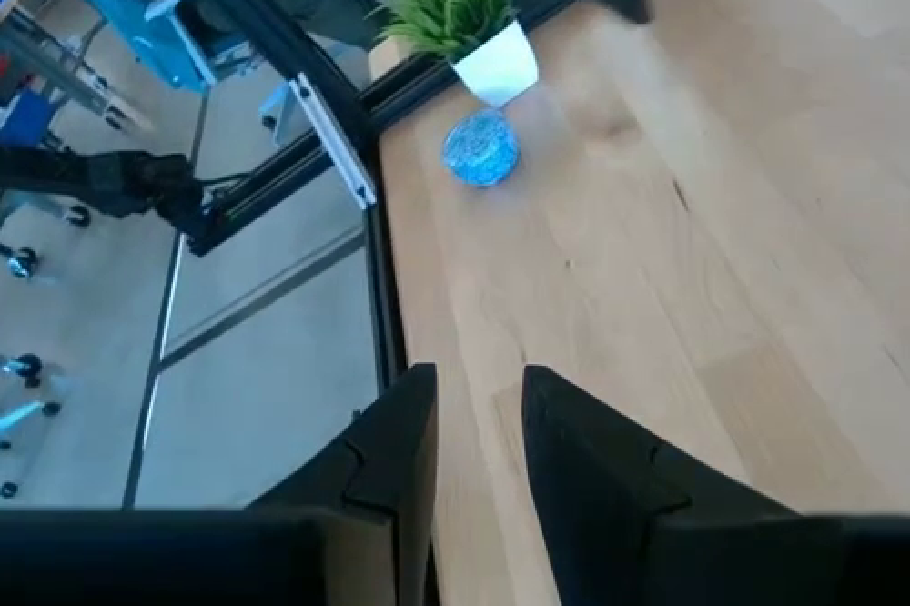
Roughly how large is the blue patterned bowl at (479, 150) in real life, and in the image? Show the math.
Real span ≈ 5.8 cm
Edge pixels: (457, 174), (507, 124)
Apparent span = √((507 − 457)² + (174 − 124)²) = 71 px
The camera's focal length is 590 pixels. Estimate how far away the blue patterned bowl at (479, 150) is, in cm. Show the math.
Depth = focal length × real span / apparent span = 590 × 5.8 / 71 = 48.2 cm
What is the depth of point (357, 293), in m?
1.923
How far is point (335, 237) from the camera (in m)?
2.168
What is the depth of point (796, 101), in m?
0.385
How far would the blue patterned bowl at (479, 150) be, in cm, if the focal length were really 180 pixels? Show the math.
Depth = focal length × real span / apparent span = 180 × 5.8 / 71 = 14.7 cm
